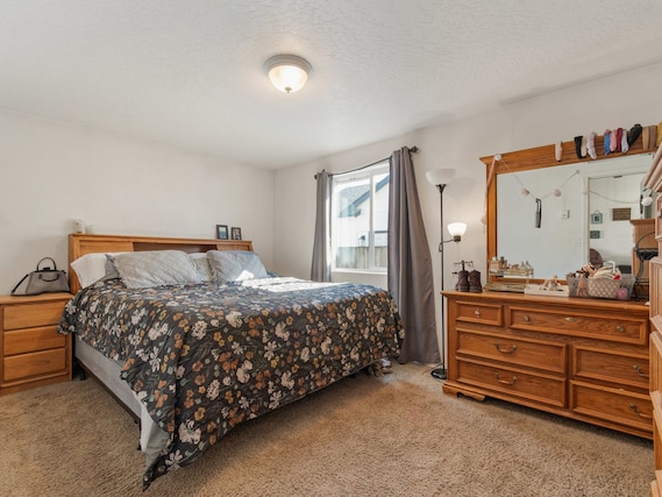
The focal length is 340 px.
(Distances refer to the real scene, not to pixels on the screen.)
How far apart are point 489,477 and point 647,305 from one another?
1230mm

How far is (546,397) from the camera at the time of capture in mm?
2105

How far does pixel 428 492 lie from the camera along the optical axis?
1.50 m

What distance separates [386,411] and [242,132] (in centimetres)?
280

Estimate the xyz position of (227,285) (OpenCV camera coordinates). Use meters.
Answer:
(-0.94, 0.34, 3.01)

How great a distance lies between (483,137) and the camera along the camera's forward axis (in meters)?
3.00

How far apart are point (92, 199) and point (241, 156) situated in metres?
1.69

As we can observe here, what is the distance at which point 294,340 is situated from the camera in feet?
6.74

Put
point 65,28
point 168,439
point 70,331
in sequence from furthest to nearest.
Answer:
point 70,331, point 65,28, point 168,439

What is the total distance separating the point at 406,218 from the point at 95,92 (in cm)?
281

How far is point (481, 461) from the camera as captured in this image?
172 cm

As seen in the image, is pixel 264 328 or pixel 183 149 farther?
pixel 183 149

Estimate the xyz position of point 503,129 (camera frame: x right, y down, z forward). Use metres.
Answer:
(1.44, -1.00, 2.89)

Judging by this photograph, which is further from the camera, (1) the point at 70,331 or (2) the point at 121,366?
(1) the point at 70,331

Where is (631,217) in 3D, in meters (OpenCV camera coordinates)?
(1.95, -0.20, 2.27)

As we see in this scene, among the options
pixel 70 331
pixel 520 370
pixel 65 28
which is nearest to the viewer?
pixel 65 28

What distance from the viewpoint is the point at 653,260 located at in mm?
1179

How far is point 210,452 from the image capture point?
5.73 ft

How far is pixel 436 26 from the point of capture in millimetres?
1845

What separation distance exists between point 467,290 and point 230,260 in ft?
7.40

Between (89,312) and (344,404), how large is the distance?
6.45 ft

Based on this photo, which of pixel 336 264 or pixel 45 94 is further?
pixel 336 264

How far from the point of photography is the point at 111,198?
3.32m
